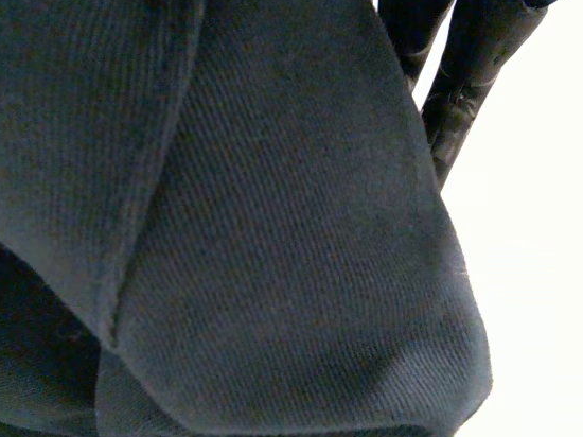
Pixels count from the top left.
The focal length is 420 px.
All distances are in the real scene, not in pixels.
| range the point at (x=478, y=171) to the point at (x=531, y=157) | 6.8 cm. |
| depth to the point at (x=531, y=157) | 52.8 cm. |
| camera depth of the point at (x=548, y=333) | 46.6 cm. |
